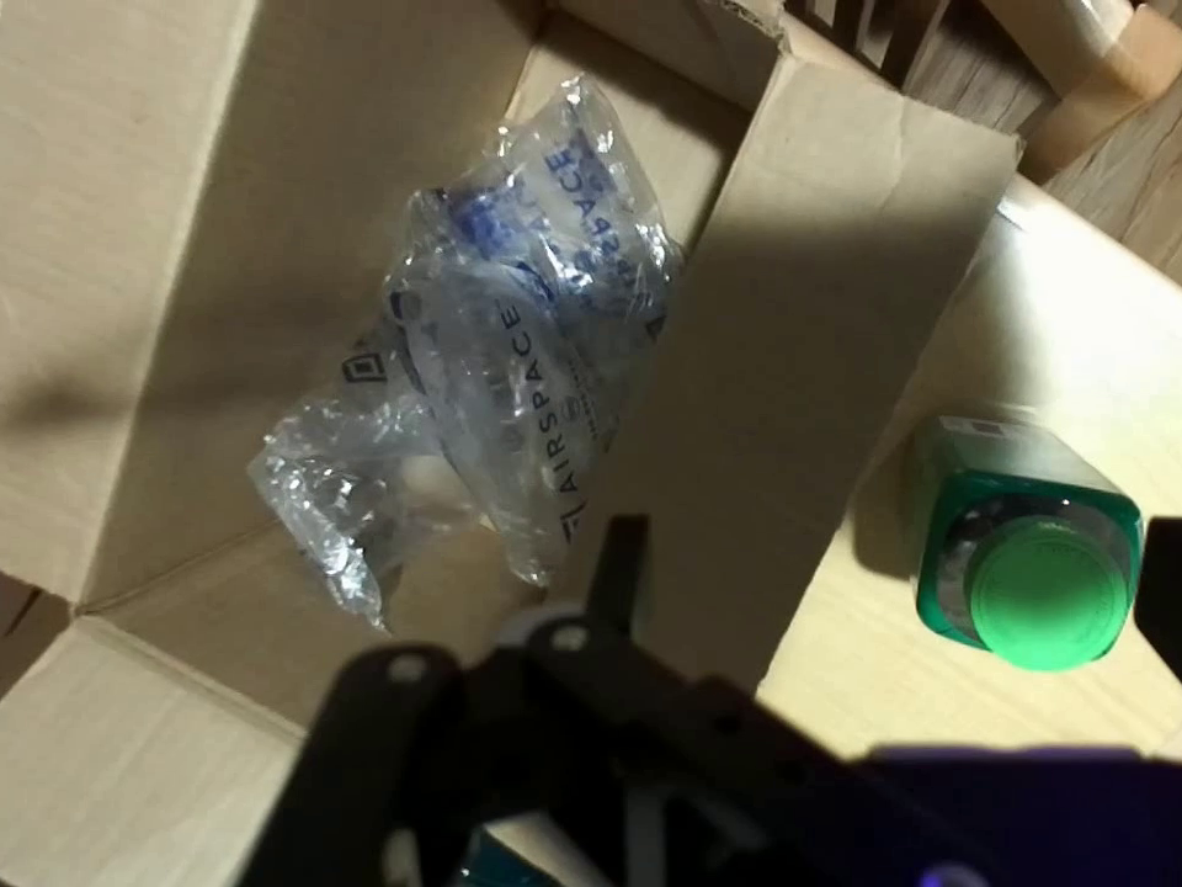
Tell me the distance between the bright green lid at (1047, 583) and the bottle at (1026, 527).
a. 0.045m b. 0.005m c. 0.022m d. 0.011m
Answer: c.
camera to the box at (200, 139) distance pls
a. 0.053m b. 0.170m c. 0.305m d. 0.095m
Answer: c.
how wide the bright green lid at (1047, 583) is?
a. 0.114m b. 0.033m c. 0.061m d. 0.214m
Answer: c.
